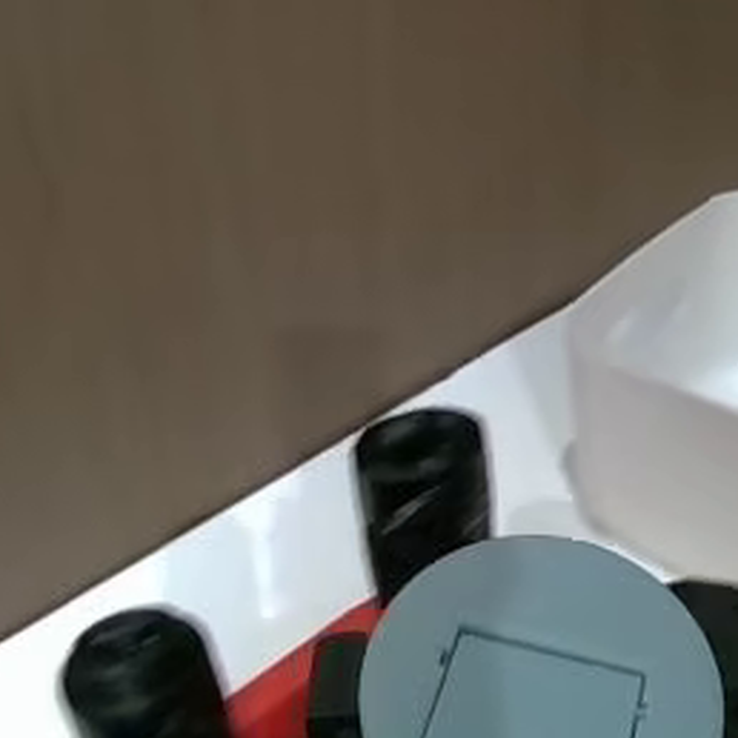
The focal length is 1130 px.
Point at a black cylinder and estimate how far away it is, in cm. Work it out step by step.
Pixel: (419, 461)
Endpoints: (361, 512), (491, 491)
Span in pixels = √((491 - 361)² + (512 - 491)²) = 132 px
True span ≈ 4.5 cm
Depth = focal length × true span / span in pixels = 1130 × 4.5 / 132 = 38.5 cm
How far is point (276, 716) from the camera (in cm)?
40.3
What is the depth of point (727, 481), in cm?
49.3
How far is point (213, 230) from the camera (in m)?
0.527
